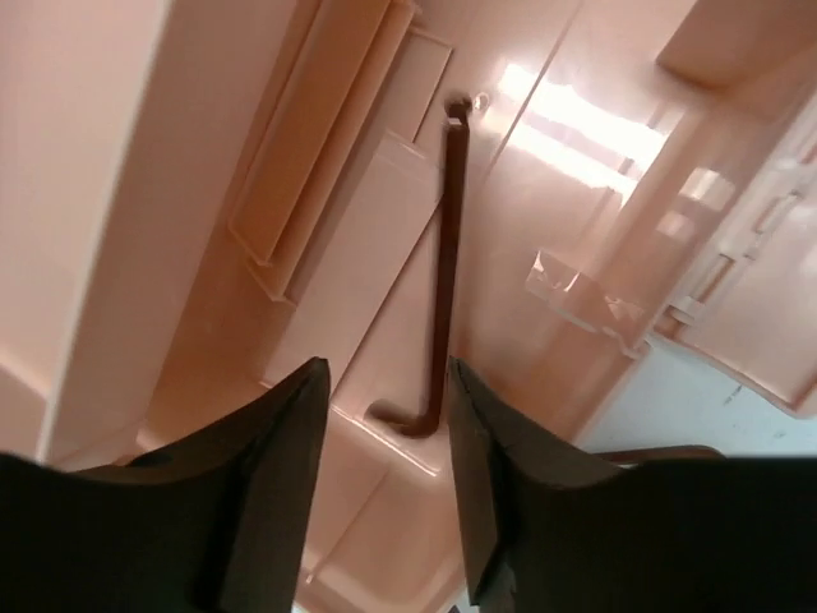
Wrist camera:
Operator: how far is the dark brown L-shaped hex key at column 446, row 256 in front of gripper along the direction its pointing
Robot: 11 centimeters
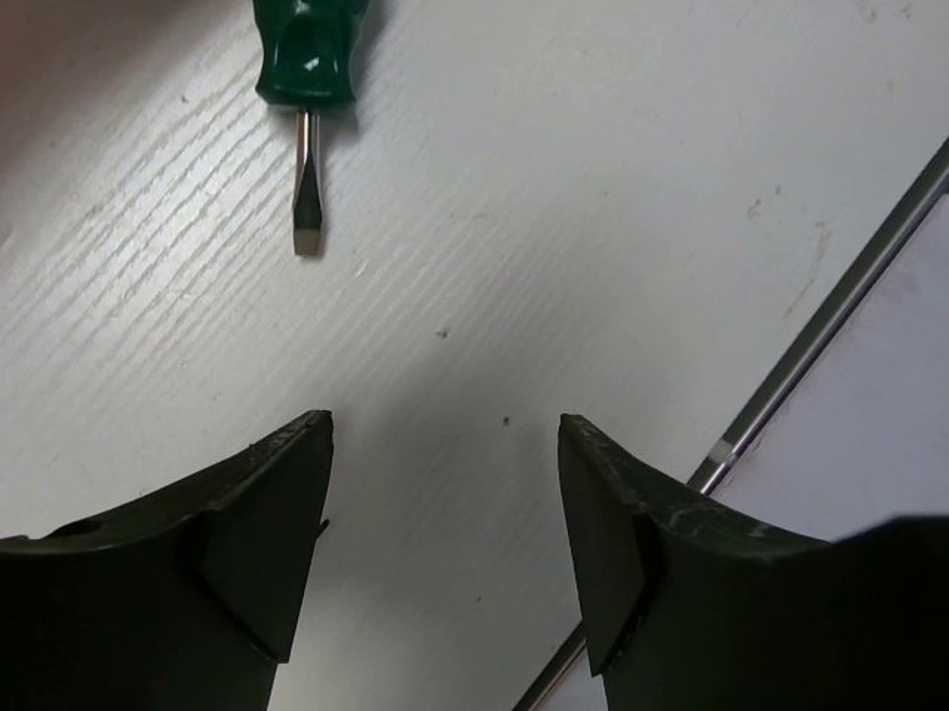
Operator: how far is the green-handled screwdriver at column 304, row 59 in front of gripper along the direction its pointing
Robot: 6 centimeters
